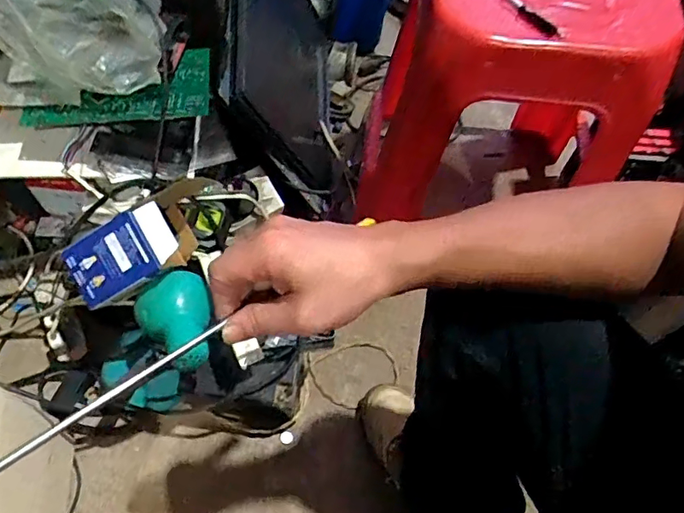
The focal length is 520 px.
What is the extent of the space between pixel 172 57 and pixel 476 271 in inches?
21.34

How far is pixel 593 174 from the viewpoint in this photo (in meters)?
0.664

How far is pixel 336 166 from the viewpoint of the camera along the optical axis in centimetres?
87.8

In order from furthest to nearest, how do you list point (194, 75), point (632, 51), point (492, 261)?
point (194, 75) → point (632, 51) → point (492, 261)

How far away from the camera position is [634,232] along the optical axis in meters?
0.361

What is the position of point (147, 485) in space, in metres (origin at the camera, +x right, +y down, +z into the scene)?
(-0.290, 0.341, 0.743)

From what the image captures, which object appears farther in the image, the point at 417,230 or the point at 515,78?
the point at 515,78

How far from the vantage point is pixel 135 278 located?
0.631m

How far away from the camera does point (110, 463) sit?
74.9 centimetres

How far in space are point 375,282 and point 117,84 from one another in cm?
49.0

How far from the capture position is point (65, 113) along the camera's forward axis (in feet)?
2.172

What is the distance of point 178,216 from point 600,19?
52.1 cm

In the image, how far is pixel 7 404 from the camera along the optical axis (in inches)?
22.59

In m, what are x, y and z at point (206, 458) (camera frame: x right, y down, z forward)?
(-0.205, 0.305, 0.761)

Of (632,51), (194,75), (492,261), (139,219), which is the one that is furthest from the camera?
(194,75)

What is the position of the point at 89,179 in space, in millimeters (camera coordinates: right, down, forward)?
(-353, -107, 713)

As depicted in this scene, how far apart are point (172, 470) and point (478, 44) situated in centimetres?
68.9

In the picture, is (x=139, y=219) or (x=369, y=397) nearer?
(x=139, y=219)

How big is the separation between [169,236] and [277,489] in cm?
39.2

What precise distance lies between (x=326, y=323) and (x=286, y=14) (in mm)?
648

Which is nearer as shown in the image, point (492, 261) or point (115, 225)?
point (492, 261)

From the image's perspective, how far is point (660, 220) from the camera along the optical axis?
359 millimetres

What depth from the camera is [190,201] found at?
2.305 feet
